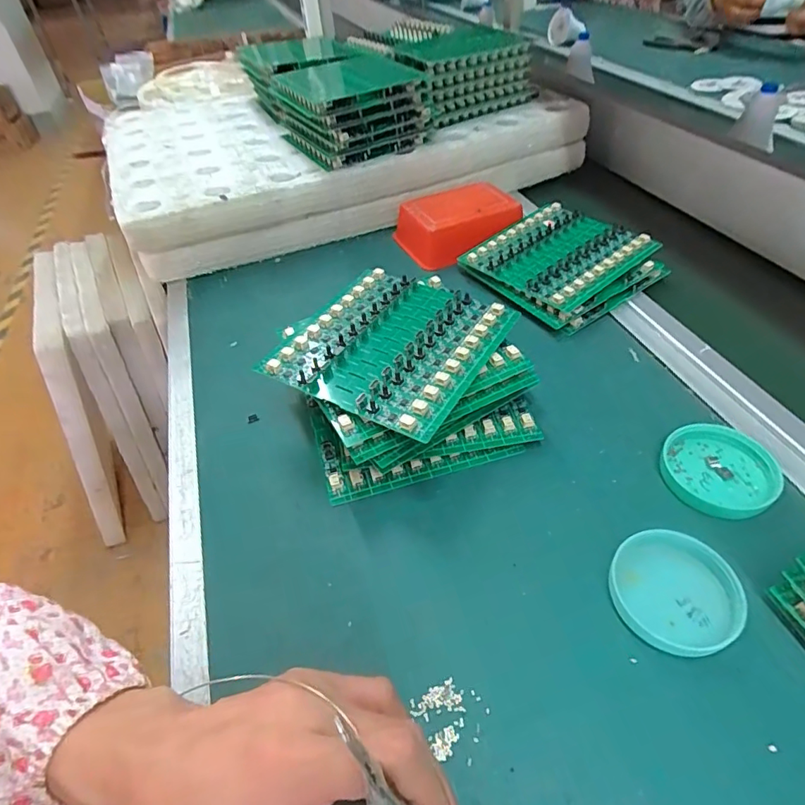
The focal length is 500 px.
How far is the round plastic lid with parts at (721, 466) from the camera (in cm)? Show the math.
Edges: (660, 473), (783, 473)
Actual span ≈ 8.0 cm
Span in pixels = 783 - 660 = 123 px
Distance from the camera = focal length * actual span / span in pixels = 500 * 8.0 / 123 = 32.5 cm
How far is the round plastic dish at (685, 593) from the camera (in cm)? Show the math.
Edges: (609, 592), (745, 592)
Actual span ≈ 7.4 cm
Span in pixels = 745 - 609 = 136 px
Distance from the camera = focal length * actual span / span in pixels = 500 * 7.4 / 136 = 27.2 cm
